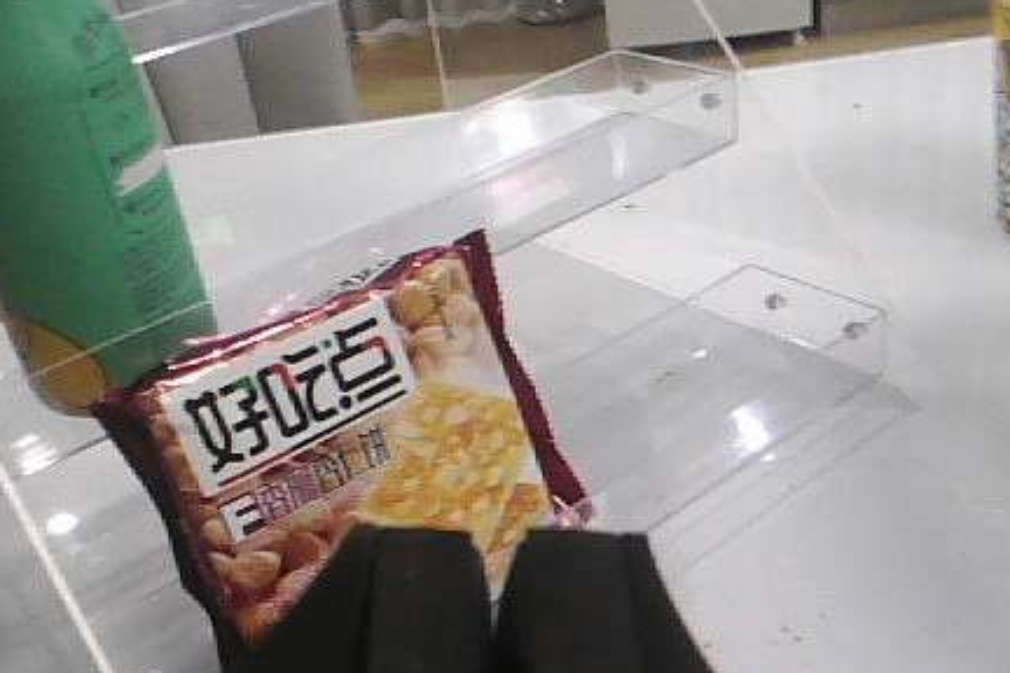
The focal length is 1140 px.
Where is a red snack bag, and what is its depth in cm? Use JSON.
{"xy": [382, 403], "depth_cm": 37.5}
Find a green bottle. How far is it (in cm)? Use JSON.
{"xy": [26, 92], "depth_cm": 32.8}
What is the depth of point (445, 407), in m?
0.389
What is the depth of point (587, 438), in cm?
50.2
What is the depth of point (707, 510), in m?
0.450
